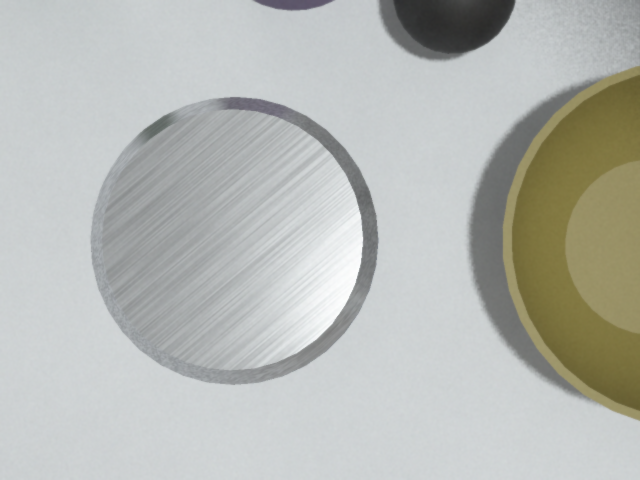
<question>Give the depth of the can @ 234,240 relative to the camera.</question>
<answer>23.9 cm.</answer>
<question>Let me know the depth of the spot at pixel 139,280.</question>
<answer>23.9 cm.</answer>
<question>please estimate depth for the spot at pixel 596,117</question>
<answer>32.6 cm.</answer>
<question>What's the distance from my viewpoint to the spot at pixel 384,213?</question>
<answer>34.9 cm.</answer>
<question>Estimate the distance that separates the can @ 234,240 and the spot at pixel 139,280.</question>
<answer>2.6 cm.</answer>
<question>So is the spot at pixel 592,103 further from the camera than 43 cm, would you say?</question>
<answer>No.</answer>
<question>How far does the camera sit from the spot at pixel 82,403?</question>
<answer>34.8 cm.</answer>
